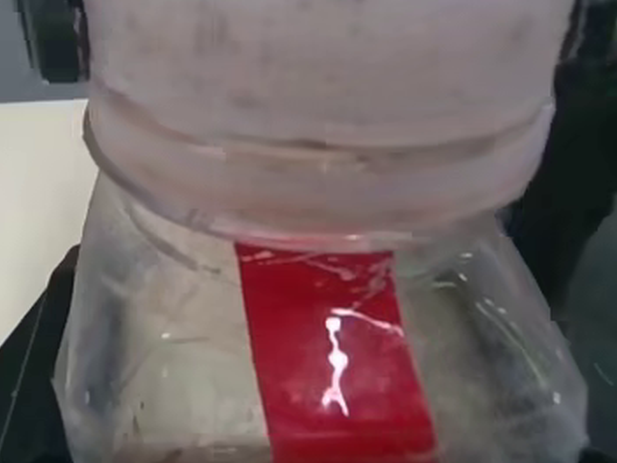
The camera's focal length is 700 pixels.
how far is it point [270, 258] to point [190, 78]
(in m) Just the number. 0.017
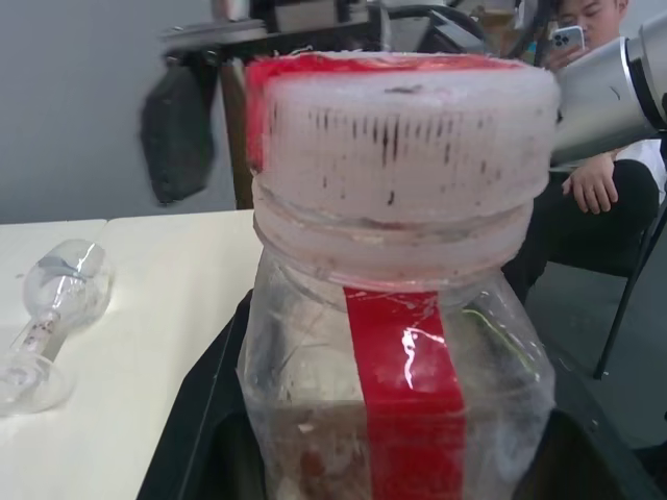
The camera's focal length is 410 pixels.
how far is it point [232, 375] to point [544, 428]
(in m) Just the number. 0.049
